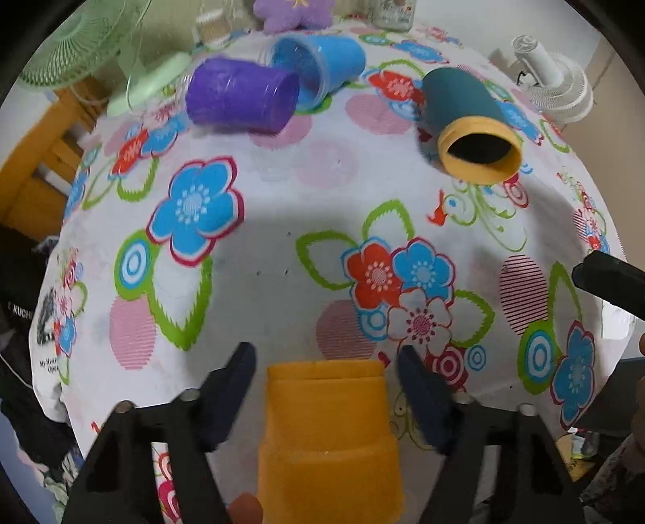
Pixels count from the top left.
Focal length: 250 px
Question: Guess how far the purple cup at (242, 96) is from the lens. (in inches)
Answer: 5.0 in

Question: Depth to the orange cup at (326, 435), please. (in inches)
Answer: 3.1 in

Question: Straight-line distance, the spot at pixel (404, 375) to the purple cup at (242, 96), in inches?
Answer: 7.6 in

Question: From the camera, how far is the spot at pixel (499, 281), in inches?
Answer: 5.5 in

